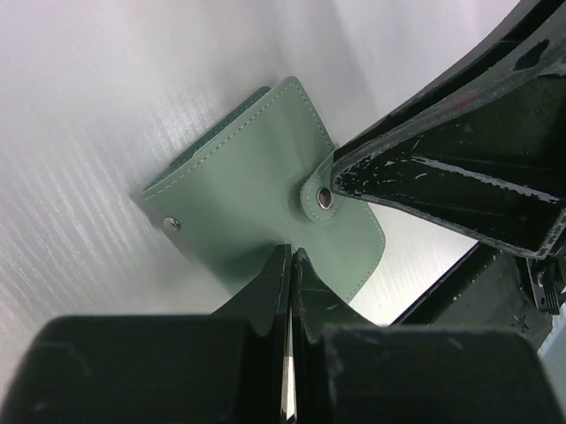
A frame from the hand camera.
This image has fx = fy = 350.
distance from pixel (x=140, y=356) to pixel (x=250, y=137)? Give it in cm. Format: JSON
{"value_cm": 11.5}
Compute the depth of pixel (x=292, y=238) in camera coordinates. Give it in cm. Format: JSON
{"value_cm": 15.3}
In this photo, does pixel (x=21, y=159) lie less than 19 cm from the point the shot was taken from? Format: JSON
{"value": true}
